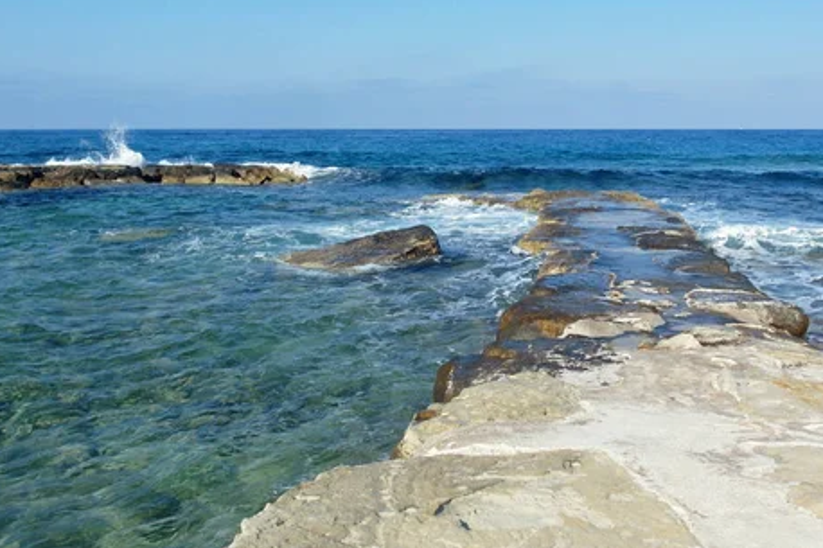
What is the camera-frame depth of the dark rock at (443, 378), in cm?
642.2
